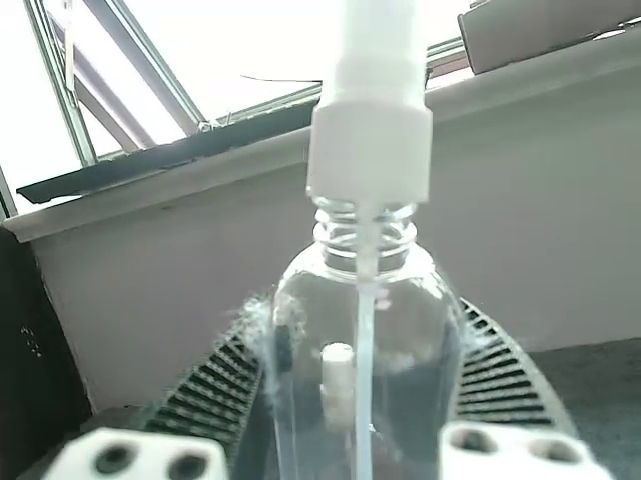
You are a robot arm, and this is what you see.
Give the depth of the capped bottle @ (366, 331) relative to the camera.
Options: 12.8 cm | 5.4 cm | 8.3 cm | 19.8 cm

8.3 cm

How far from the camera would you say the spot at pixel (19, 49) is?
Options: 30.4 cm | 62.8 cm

62.8 cm

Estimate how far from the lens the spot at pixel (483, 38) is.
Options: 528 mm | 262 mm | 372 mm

372 mm

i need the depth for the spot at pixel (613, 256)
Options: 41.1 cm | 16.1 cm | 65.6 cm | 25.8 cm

41.1 cm

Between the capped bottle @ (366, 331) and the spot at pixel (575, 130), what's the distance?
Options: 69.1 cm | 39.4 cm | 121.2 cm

39.4 cm

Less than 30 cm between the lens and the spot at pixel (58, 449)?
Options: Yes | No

No

